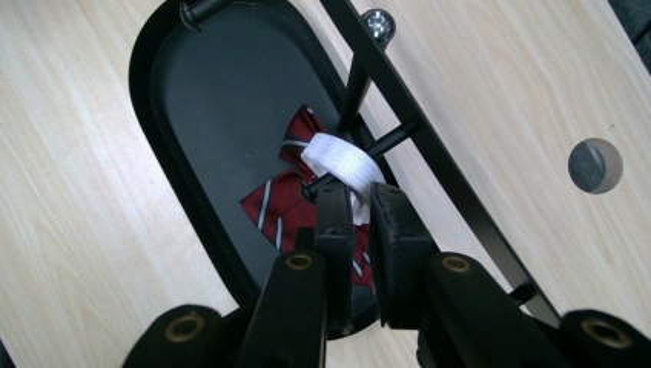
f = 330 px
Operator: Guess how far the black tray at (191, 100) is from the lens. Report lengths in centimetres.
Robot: approx. 28.6 cm
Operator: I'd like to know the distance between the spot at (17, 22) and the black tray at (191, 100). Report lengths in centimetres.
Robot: approx. 16.7 cm
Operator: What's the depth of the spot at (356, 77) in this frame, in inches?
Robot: approx. 6.2 in
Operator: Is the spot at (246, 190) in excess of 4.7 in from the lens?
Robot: yes
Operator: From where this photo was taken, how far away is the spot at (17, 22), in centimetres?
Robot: approx. 28.9 cm
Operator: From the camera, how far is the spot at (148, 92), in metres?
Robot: approx. 0.285 m
